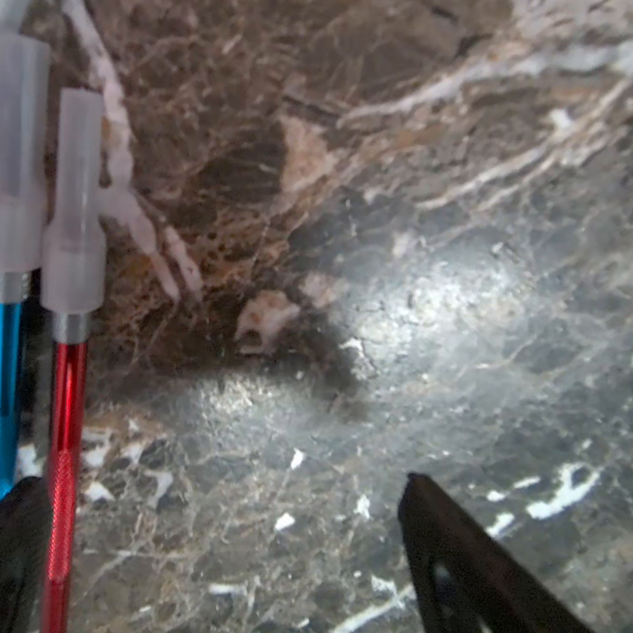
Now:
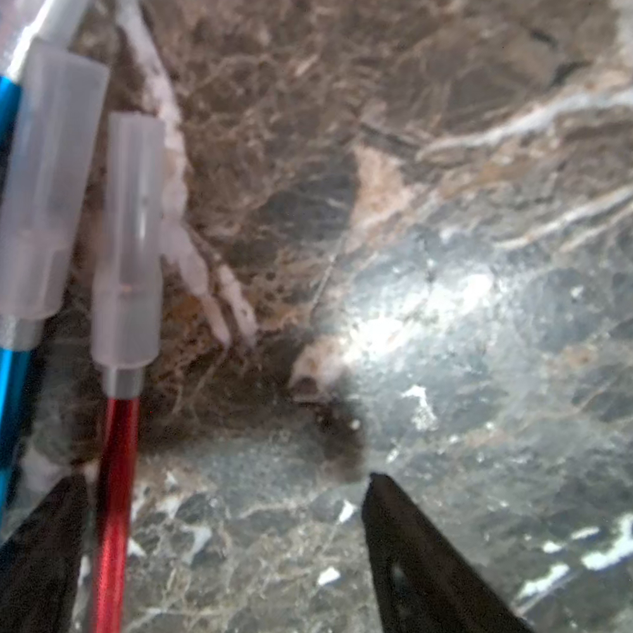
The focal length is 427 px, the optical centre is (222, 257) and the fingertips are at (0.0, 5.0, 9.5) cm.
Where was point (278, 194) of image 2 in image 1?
[214, 161]
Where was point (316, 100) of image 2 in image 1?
[243, 75]
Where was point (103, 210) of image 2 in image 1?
[56, 175]
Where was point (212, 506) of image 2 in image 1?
[171, 452]
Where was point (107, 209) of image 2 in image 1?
[57, 174]
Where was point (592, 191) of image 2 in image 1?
[503, 153]
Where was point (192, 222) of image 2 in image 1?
[138, 187]
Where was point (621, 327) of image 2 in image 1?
[543, 281]
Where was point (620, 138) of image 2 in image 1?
[524, 104]
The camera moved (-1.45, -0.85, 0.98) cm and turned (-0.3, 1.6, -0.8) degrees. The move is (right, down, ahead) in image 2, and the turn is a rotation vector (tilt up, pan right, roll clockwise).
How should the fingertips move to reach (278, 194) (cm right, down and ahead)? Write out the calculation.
Same point in image 1: (214, 161)
Lens distortion: small
Without the rotation = (214, 161) rotated by (0.3, -1.6, 0.8) degrees = (203, 158)
Parallax in x = 203 - 278 = -75 px
Pixels from centre = 203 - 222 = -19 px
Depth = (focal length * move right - pixels from centre * move ahead) / parallax = (427 * (-1.45) - (-19) * 0.98) / (-75) = (-619.15 - (-18.62)) / (-75) = -600.53 / (-75) = 8.0 cm
Right of the camera = (x - centre x) * depth / focal length = (278 - 222) * 8.0 / 427 = 1.0 cm
Down from the camera = (y - centre y) * depth / focal length = (194 - 257) * 8.0 / 427 = -1.2 cm
Offset = (right, down, depth) - fingertips = (1.0, -1.2, 8.0) - (0.0, 5.0, 9.5) = (1.0, -6.2, -1.5) cm
If I closed now, would that point be between the fingertips? no
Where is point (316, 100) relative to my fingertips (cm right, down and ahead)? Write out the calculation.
Same point in image 1: (243, 75)
Lens distortion: small
Without the rotation = (243, 75) rotated by (0.3, -1.6, 0.8) degrees = (234, 73)
Parallax in x = 234 - 316 = -82 px
Pixels from centre = 234 - 222 = 12 px
Depth = (focal length * move right - pixels from centre * move ahead) / parallax = (427 * (-1.45) - 12 * 0.98) / (-82) = (-619.15 - 11.76) / (-82) = -630.91 / (-82) = 7.7 cm
Right of the camera = (x - centre x) * depth / focal length = (316 - 222) * 7.7 / 427 = 1.7 cm
Down from the camera = (y - centre y) * depth / focal length = (100 - 257) * 7.7 / 427 = -2.8 cm
Offset = (right, down, depth) - fingertips = (1.7, -2.8, 7.7) - (0.0, 5.0, 9.5) = (1.7, -7.8, -1.8) cm
If I closed now, would that point be between the fingertips? no
